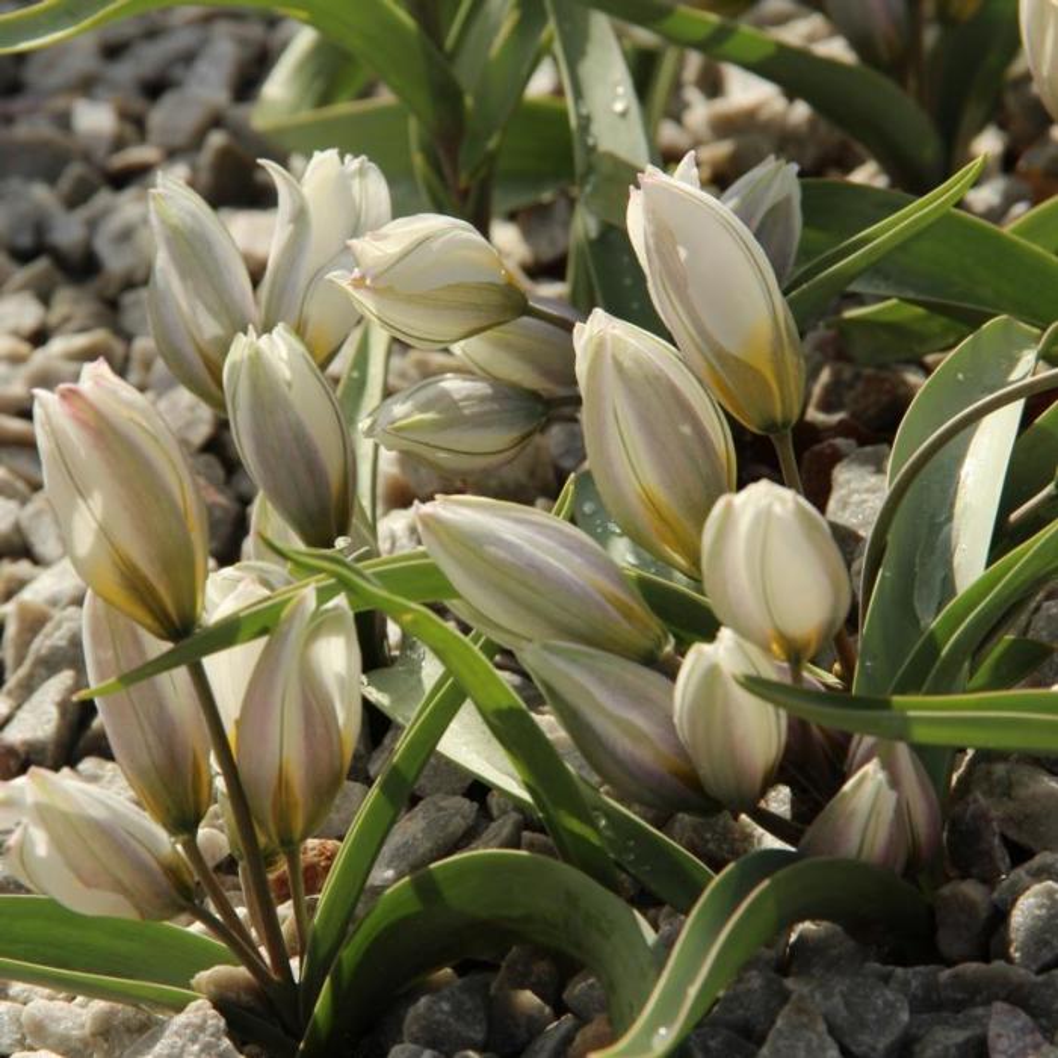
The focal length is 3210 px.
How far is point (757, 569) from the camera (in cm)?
38.4
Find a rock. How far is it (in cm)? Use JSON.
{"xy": [963, 921], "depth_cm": 42.0}
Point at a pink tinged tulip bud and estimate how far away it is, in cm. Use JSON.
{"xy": [124, 499], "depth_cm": 39.2}
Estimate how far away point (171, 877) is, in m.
0.408
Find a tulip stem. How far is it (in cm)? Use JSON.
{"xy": [242, 827], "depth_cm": 40.7}
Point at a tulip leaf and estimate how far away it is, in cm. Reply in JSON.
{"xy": [943, 496], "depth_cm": 44.7}
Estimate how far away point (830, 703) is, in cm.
38.6
